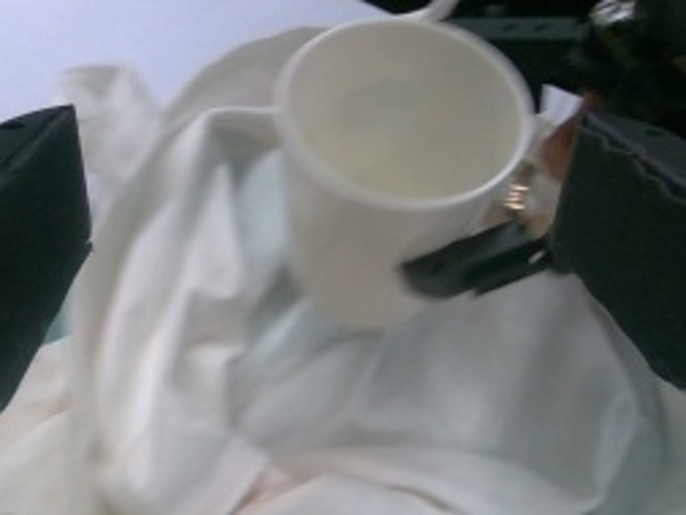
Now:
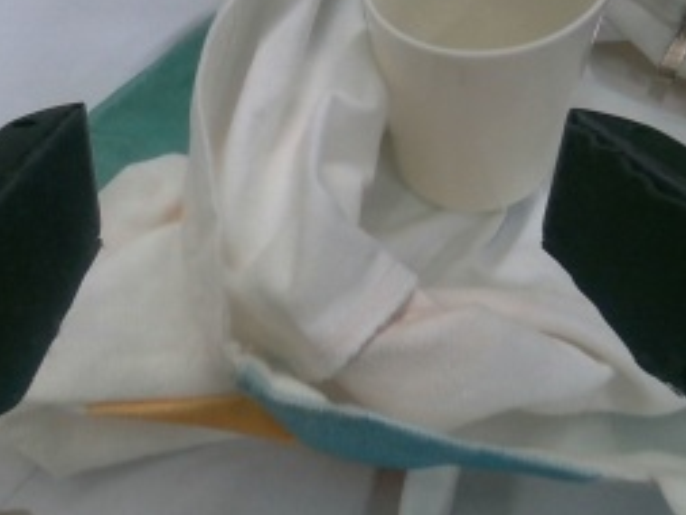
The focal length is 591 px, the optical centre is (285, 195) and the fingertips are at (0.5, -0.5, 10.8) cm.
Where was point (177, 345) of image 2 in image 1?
out of view
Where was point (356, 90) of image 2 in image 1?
[217, 280]
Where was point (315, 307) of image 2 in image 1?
[170, 503]
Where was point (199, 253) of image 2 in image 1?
[77, 449]
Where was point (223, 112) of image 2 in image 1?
[101, 310]
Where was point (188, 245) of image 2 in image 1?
[71, 438]
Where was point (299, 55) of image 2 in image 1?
[172, 249]
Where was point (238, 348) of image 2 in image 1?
out of view
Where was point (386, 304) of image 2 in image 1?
[233, 492]
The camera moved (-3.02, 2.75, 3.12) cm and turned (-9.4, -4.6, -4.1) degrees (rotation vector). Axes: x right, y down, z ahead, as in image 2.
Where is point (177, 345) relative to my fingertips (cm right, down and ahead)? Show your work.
Match in image 1: out of view, so can't triangulate
Estimated depth ≈ 16.4 cm
Right of the camera = (x - centre x) · depth / focal length = (177 - 285) · 16.4 / 591 = -3.0 cm
Down from the camera = (y - centre y) · depth / focal length = (345 - 195) · 16.4 / 591 = 4.2 cm
Offset = (right, down, depth) - fingertips = (-3.0, 4.2, 16.4) - (0.5, -0.5, 10.8) = (-3.5, 4.7, 5.6) cm
Between the fingers? no
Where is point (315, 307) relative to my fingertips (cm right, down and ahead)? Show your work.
Match in image 1: (170, 503)
Lens distortion: small
Without the rotation = (170, 503) rotated by (9.4, 4.6, 4.1) degrees = (208, 379)
Disparity in x = 208 - 315 = -107 px
Pixels from centre = 208 - 285 = -77 px
Depth = (focal length · move right - pixels from centre · move ahead) / disparity = (591 · (-3.02) - (-77) · 3.12) / (-107) = (-1784.82 - (-240.24)) / (-107) = -1544.58 / (-107) = 14.4 cm
Right of the camera = (x - centre x) · depth / focal length = (315 - 285) · 14.4 / 591 = 0.7 cm
Down from the camera = (y - centre y) · depth / focal length = (307 - 195) · 14.4 / 591 = 2.7 cm
Offset = (right, down, depth) - fingertips = (0.7, 2.7, 14.4) - (0.5, -0.5, 10.8) = (0.2, 3.2, 3.6) cm
Between the fingers? no
